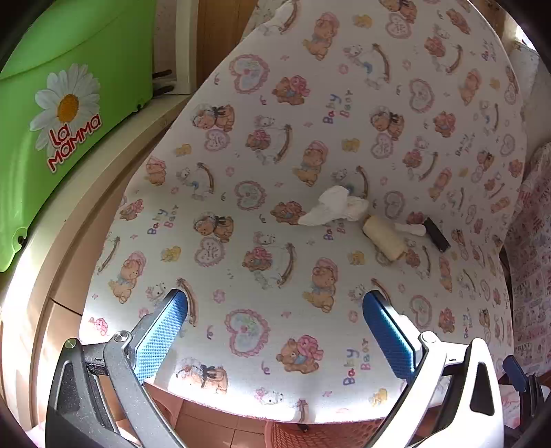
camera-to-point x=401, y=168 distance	20 cm.
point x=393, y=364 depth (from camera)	7 cm.
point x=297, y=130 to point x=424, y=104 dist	14 cm.
